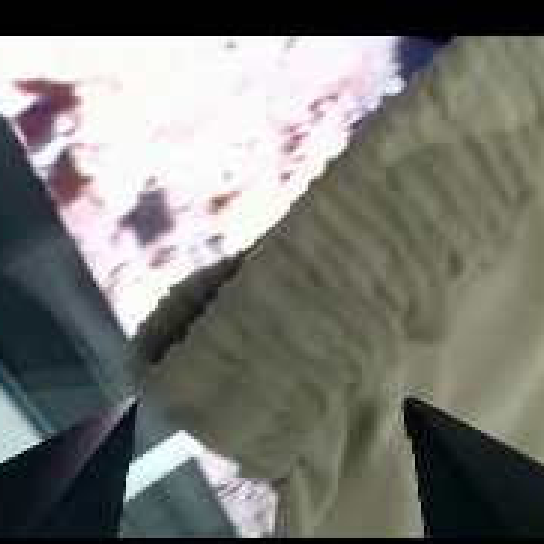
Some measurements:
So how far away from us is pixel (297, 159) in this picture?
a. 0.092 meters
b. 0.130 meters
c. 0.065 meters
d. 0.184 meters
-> d. 0.184 meters
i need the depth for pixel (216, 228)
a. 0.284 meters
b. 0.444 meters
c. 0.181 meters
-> c. 0.181 meters
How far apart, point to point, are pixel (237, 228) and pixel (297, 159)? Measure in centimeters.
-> 2.3 centimeters
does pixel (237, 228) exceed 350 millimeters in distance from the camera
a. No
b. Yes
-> a. No
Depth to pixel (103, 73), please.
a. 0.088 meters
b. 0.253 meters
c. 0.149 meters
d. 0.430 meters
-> c. 0.149 meters
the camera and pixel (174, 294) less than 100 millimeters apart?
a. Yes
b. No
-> b. No
